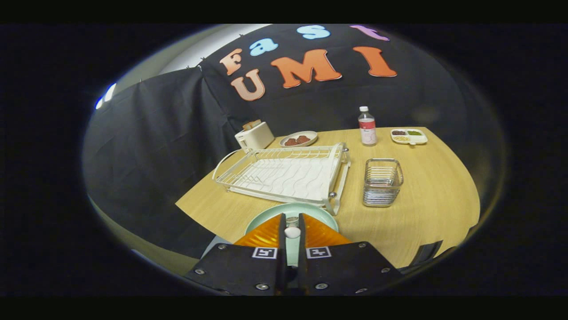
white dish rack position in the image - column 284, row 176
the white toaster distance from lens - 72.4 cm.
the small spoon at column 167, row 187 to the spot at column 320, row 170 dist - Can't see any small spoon.
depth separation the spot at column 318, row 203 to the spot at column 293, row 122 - 54.6 cm.
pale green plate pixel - column 320, row 214
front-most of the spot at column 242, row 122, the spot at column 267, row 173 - The spot at column 267, row 173.
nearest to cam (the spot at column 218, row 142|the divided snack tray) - The divided snack tray.
